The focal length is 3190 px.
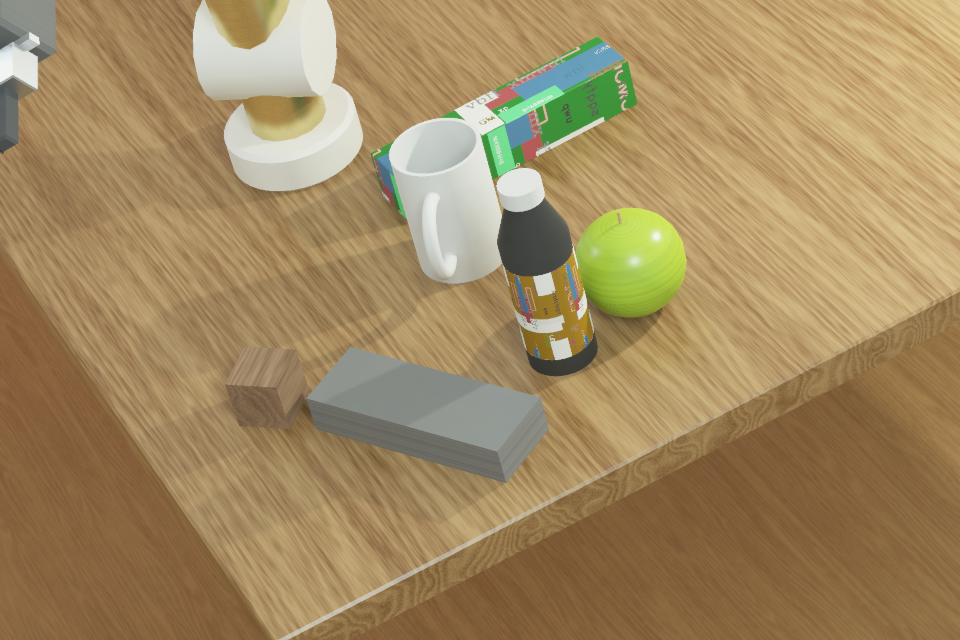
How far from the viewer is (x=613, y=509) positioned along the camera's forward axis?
3.236m

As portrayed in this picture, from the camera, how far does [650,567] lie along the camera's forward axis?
10.372 feet

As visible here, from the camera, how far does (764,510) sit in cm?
318.8

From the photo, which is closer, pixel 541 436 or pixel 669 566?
pixel 541 436

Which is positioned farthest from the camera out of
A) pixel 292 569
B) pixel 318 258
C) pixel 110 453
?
pixel 110 453

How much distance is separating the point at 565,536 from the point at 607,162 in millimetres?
918

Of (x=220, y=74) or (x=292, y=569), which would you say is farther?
(x=220, y=74)

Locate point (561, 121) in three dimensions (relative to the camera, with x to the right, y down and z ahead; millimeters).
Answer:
(61, -148, 2384)

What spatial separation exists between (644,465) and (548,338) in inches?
4.56

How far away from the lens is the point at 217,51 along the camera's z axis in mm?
2365

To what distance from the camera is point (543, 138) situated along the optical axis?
2384mm

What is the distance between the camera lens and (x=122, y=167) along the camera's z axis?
249.4 cm

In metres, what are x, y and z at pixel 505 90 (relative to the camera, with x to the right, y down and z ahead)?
(0.019, -0.172, 2.390)

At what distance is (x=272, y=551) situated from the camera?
6.960 feet

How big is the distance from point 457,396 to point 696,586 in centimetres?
102.0

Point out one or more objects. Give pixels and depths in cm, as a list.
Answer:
- bottle [543,278]: 213.9 cm
- block [267,387]: 219.0 cm

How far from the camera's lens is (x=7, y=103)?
192.5cm

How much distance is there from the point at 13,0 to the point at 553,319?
0.442 m
